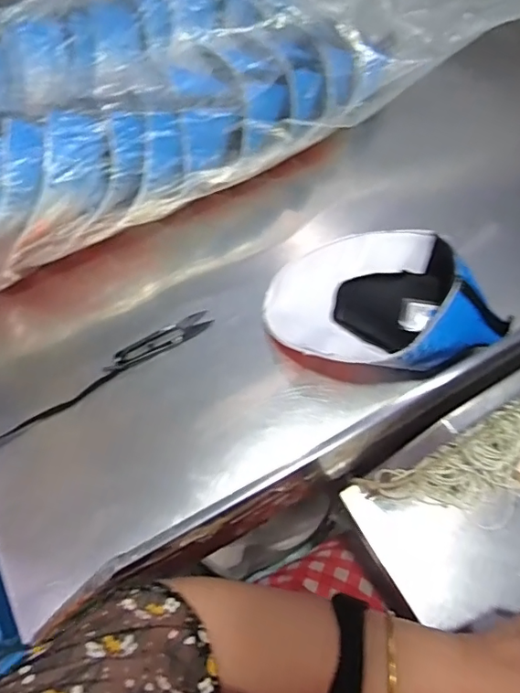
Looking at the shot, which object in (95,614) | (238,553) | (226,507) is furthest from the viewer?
(238,553)

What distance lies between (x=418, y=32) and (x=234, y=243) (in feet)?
0.99

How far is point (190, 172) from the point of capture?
530 mm

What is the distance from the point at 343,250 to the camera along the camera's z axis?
0.52m

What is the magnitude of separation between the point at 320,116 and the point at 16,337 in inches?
16.49

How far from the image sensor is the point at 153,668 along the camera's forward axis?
276 mm

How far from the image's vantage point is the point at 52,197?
490 mm

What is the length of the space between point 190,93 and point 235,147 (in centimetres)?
6.6

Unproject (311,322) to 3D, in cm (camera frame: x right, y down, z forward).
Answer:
(5.0, -2.4, 50.5)

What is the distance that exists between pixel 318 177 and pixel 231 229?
135mm

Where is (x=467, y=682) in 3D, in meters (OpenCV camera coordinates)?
(0.135, 0.218, 0.334)

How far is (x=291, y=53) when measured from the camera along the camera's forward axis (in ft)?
1.71

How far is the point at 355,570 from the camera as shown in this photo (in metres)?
0.57

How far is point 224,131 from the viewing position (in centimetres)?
51.9

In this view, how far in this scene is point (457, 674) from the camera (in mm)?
336

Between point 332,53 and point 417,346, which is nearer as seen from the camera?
point 417,346

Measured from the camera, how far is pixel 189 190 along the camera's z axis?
55.7 cm

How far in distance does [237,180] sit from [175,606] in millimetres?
431

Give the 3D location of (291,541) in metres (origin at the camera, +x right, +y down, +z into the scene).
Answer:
(0.058, 0.362, 0.968)

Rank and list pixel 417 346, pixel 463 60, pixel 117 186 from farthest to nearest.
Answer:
pixel 463 60, pixel 117 186, pixel 417 346

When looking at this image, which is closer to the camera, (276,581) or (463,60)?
(276,581)

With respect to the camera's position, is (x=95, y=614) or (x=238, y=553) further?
(x=238, y=553)

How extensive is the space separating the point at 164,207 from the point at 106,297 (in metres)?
0.13
